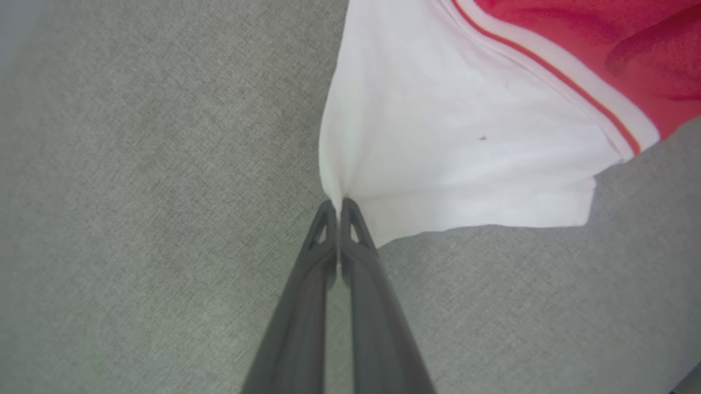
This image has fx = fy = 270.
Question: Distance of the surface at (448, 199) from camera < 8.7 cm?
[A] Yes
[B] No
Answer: [B] No

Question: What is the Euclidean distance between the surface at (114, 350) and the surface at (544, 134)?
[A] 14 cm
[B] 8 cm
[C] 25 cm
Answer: [C] 25 cm

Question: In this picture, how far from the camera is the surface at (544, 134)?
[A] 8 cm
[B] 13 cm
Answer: [B] 13 cm

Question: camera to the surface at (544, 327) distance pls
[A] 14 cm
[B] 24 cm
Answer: [A] 14 cm

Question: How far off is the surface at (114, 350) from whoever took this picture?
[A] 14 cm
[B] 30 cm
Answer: [A] 14 cm

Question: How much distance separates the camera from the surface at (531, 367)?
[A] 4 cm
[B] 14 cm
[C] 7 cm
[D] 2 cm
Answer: [B] 14 cm

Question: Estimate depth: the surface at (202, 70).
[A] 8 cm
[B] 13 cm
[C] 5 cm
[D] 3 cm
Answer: [B] 13 cm

